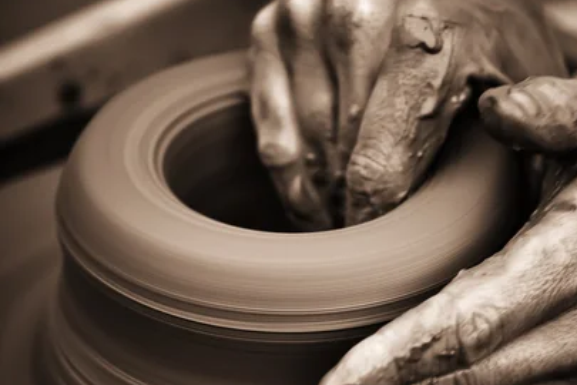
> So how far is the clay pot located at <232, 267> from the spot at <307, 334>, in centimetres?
about 4.0 cm
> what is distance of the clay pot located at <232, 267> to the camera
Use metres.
about 0.719 m
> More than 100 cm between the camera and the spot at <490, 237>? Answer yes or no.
no
